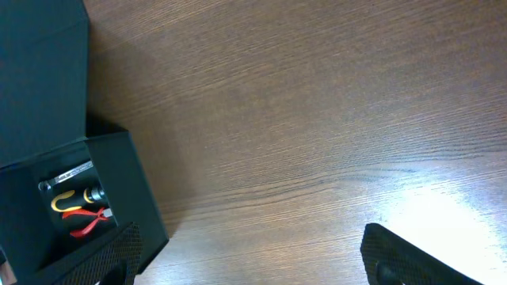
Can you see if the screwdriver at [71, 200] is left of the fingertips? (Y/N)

Y

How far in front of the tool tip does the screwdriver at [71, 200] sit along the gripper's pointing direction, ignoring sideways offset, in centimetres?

23.8

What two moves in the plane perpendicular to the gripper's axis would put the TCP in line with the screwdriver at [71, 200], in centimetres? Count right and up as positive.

[-27.2, -16.9]

